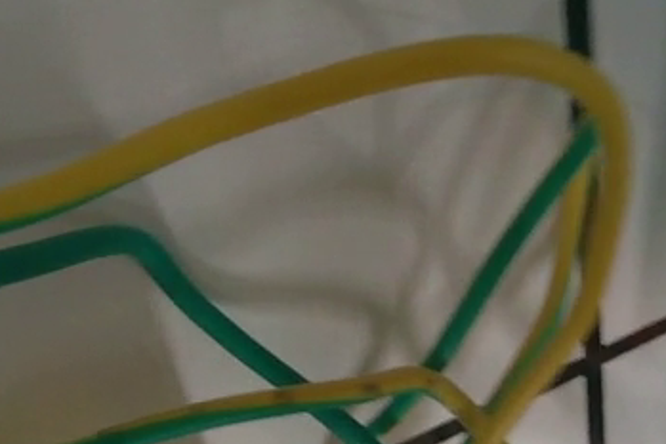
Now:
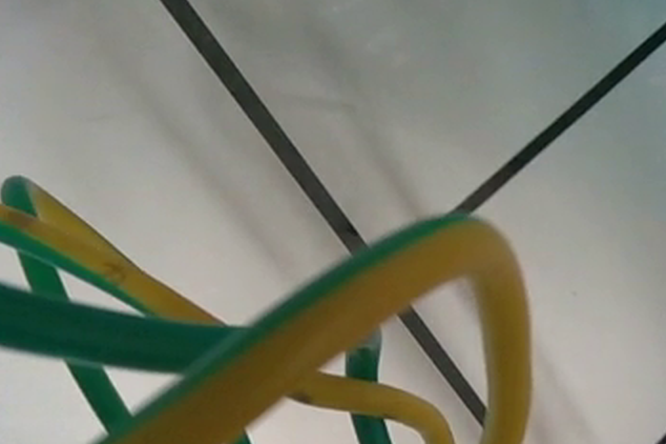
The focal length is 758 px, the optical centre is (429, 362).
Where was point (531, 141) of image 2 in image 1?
out of view
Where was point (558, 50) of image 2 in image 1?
out of view
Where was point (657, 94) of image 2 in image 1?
out of view
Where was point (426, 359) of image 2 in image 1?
out of view
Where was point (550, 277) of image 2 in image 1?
out of view
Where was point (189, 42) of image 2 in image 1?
out of view
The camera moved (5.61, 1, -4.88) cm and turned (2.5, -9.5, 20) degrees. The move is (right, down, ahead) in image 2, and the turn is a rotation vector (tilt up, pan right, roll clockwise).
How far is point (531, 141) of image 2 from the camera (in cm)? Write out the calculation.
Match in image 1: out of view, so can't triangulate
Estimated depth ≈ 17.4 cm
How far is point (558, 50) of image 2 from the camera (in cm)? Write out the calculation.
Match in image 1: out of view, so can't triangulate
Estimated depth ≈ 17.0 cm
